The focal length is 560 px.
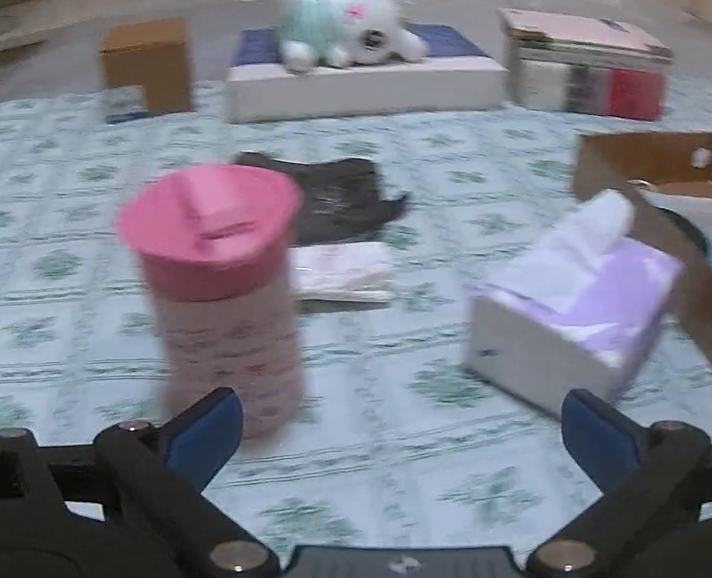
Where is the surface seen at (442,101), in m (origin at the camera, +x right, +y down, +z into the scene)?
(0.107, -0.236, 0.670)

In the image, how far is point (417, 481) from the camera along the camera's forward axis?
29.2 centimetres

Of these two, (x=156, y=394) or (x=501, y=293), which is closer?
(x=501, y=293)

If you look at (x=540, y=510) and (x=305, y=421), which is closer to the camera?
(x=540, y=510)

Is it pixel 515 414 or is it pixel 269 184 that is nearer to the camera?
pixel 269 184

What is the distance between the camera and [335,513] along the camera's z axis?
0.914ft

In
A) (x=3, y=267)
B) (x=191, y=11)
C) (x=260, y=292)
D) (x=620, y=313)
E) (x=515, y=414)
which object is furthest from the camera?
(x=191, y=11)

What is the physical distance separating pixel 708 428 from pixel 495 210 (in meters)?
0.281

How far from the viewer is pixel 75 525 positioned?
0.063 m

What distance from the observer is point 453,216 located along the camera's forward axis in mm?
496

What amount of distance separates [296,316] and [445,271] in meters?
0.170

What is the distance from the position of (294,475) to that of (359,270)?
15.9 centimetres

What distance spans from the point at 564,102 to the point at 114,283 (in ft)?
1.991

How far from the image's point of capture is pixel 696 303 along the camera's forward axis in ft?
1.142

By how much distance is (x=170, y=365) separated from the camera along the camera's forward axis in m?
0.296

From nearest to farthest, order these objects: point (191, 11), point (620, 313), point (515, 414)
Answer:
point (620, 313)
point (515, 414)
point (191, 11)

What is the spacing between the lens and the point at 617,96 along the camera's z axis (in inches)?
26.88

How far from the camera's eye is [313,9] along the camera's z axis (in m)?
0.613

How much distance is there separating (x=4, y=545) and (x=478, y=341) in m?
0.299

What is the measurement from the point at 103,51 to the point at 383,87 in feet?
1.197

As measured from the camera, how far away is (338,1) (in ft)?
2.017

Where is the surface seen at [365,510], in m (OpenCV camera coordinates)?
(0.004, 0.117, 0.280)

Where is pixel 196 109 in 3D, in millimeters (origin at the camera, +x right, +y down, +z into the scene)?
(-213, -233, 691)
